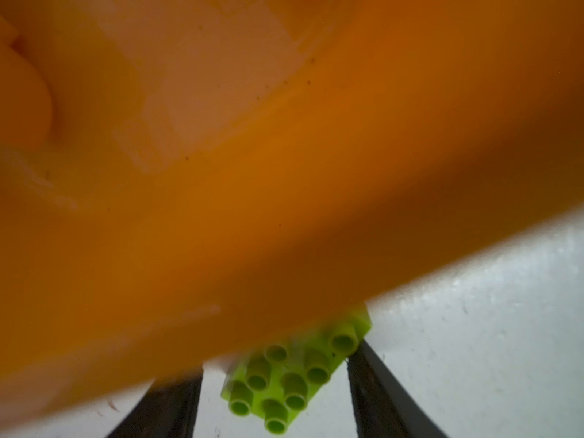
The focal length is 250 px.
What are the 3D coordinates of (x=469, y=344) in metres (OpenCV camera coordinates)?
(0.064, 0.043, 0.097)

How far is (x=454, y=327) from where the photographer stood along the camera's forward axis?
0.095m

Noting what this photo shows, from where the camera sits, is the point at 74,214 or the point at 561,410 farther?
the point at 561,410

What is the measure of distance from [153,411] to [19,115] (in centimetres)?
8.1

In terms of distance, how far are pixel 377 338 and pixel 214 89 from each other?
3.92 inches

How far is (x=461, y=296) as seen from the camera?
0.090 metres

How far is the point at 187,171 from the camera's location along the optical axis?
0.248ft

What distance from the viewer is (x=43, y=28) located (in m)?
0.063

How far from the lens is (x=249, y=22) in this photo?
60 mm

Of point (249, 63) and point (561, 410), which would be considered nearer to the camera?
point (249, 63)

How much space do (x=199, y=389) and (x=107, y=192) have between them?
0.072 m

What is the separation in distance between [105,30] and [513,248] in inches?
5.33

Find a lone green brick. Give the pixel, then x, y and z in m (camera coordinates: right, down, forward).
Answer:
(292, 375), at (-0.001, 0.053, 0.090)

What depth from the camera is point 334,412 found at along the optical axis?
0.115m

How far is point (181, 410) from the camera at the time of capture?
6.8 centimetres

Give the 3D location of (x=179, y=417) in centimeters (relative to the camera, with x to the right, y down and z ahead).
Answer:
(-3.1, 5.1, 6.6)

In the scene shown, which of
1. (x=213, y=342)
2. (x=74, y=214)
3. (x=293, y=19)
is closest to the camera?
(x=293, y=19)

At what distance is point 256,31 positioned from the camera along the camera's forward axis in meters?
0.061
